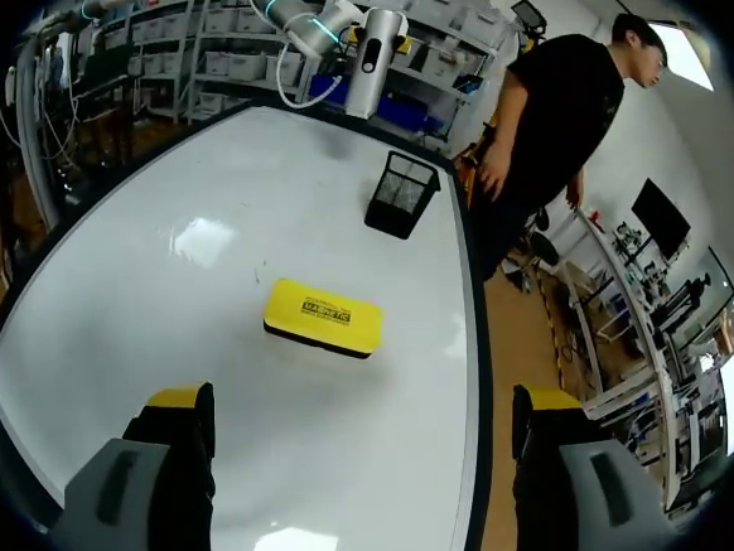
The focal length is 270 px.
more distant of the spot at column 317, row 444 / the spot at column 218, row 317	spot at column 218, row 317
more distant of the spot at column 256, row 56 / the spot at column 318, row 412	spot at column 256, row 56
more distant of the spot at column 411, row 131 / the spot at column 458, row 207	spot at column 411, row 131
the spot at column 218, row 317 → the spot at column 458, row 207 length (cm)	49.7
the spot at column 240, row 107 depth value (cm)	56.1
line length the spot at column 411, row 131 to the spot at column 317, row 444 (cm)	193.1
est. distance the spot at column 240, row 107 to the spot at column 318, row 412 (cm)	74.3
